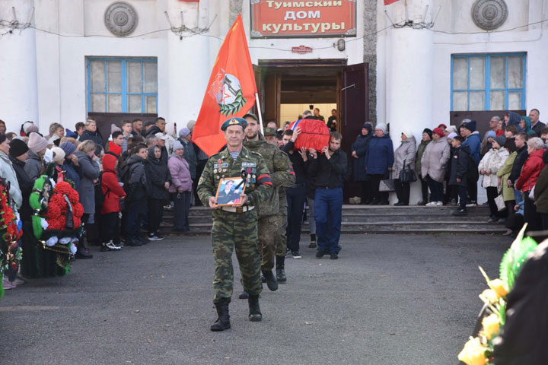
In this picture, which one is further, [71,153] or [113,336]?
[71,153]

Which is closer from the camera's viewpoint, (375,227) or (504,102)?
(375,227)

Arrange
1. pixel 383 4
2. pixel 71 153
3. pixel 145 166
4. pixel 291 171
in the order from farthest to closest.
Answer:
pixel 383 4 → pixel 145 166 → pixel 71 153 → pixel 291 171

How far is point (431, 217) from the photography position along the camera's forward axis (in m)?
16.0

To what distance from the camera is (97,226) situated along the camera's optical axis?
1316 centimetres

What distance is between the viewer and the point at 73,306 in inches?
323

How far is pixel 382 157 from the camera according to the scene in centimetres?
1703

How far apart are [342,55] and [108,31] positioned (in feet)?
18.5

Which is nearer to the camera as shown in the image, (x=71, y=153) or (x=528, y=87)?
(x=71, y=153)

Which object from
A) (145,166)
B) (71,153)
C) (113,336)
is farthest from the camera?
(145,166)

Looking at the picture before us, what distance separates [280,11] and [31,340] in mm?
13182

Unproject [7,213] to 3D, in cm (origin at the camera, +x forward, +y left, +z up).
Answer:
(797, 272, -32)

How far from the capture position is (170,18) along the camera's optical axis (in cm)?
1784

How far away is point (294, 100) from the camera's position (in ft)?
84.9

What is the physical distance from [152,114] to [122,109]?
0.79m

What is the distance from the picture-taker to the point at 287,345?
6469 mm

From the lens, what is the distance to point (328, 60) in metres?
18.7

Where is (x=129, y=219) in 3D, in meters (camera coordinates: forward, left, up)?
(13.50, 2.51, -0.64)

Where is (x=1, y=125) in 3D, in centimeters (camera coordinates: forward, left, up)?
(1509, 528, 111)

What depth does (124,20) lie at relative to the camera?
61.4 ft

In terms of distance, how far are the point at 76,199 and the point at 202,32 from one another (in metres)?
8.65

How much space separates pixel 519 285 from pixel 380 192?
15.4 metres

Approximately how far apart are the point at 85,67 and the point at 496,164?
1005cm
